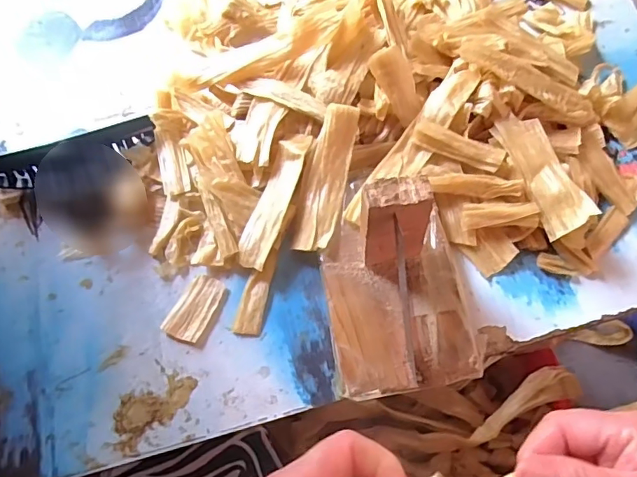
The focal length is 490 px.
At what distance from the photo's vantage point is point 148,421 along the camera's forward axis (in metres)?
0.31

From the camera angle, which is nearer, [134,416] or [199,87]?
[134,416]

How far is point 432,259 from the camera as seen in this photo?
1.072 ft

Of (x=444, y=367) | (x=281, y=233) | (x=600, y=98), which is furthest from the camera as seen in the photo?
(x=600, y=98)

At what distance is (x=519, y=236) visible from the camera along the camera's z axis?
0.35 meters

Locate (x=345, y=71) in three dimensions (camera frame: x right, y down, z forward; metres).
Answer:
(0.020, -0.126, 0.369)

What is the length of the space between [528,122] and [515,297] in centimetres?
12.7

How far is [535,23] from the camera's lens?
426 millimetres

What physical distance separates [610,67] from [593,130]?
6.9 centimetres

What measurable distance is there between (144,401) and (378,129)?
0.25 m

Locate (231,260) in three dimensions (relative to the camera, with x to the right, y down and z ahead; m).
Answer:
(-0.061, 0.016, 0.345)

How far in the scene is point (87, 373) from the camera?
1.047 ft

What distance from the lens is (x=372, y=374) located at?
30.1cm

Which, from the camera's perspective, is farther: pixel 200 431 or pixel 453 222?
pixel 453 222

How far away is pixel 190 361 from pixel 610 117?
365mm

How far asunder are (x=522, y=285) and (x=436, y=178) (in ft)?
0.31

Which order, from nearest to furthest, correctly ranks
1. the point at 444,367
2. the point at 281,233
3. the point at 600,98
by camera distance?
the point at 444,367
the point at 281,233
the point at 600,98

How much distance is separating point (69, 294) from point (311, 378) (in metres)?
0.18

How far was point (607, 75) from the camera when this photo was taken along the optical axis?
401 mm

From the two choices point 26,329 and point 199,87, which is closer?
point 26,329

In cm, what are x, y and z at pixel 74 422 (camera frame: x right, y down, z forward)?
(-15.3, 11.5, 30.7)

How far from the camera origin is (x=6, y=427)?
0.999ft

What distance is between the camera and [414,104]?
0.36 m
